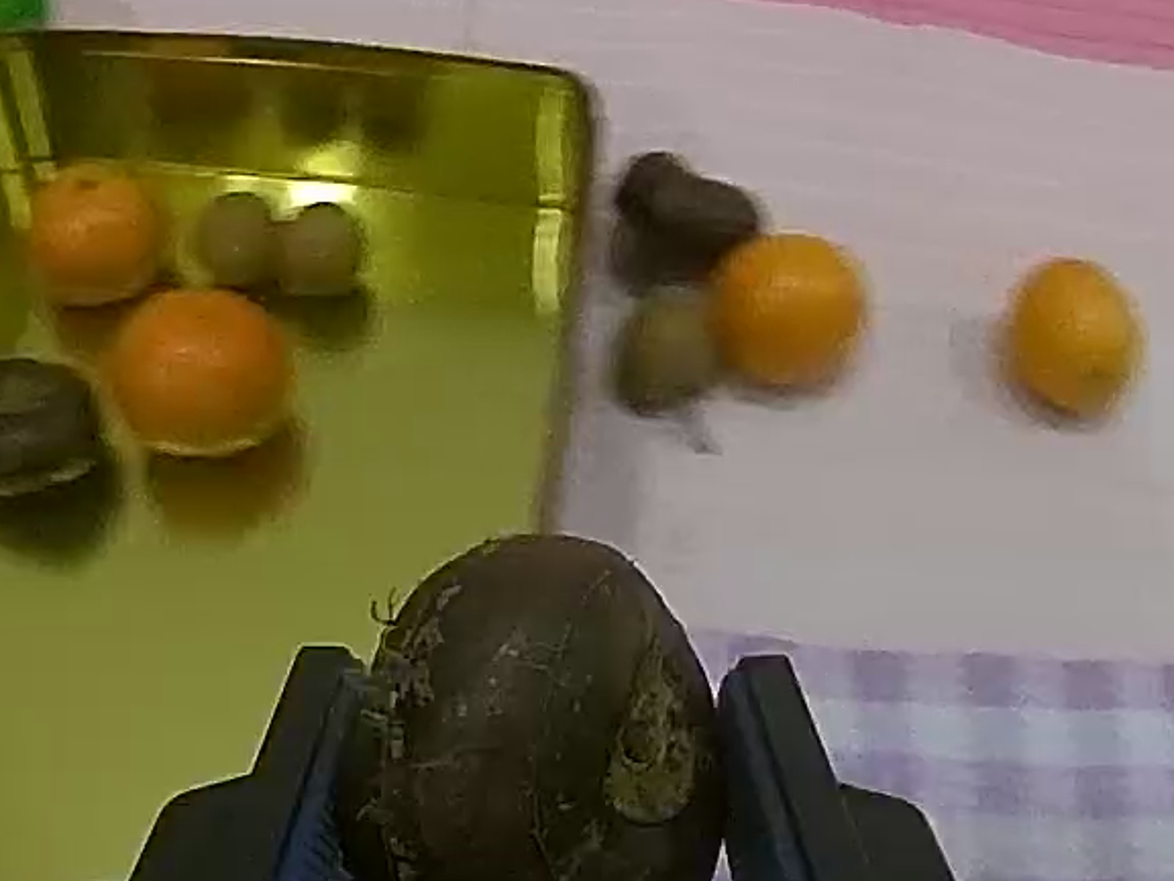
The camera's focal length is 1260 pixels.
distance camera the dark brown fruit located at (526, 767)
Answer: 102 mm
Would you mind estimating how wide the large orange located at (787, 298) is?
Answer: 38 mm
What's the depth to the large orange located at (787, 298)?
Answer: 294 mm
